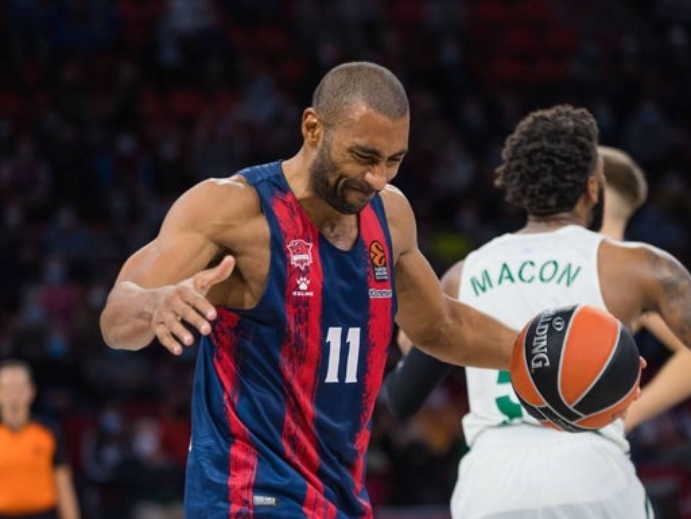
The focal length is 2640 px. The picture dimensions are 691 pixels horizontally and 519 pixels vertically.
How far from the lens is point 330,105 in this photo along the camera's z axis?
727cm

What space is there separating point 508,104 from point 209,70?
166 inches

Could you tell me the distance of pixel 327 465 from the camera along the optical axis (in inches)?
287

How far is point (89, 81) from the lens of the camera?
3237 centimetres

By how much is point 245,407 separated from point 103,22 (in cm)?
2689

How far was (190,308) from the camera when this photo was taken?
5.81 meters

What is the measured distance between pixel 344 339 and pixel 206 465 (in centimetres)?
54

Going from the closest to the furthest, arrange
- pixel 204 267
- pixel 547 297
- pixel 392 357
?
pixel 204 267 < pixel 547 297 < pixel 392 357

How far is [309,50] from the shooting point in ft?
114

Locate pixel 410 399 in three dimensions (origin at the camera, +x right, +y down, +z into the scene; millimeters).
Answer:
(231, 501, 9448)

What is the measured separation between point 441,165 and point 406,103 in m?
26.2

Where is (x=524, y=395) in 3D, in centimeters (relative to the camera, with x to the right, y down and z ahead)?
(52, 40, 773)

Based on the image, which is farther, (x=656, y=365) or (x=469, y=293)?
(x=656, y=365)

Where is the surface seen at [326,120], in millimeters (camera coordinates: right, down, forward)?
(-52, -383, 7297)

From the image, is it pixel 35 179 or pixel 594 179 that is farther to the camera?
pixel 35 179

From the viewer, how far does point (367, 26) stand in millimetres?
36130

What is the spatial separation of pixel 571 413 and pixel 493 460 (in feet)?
3.13

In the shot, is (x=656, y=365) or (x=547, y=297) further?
(x=656, y=365)

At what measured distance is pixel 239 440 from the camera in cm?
713

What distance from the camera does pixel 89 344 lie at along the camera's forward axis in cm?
2685

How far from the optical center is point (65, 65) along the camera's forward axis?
32.4m

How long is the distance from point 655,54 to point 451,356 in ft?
99.8

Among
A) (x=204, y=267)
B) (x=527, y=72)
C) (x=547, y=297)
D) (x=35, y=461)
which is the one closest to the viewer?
(x=204, y=267)
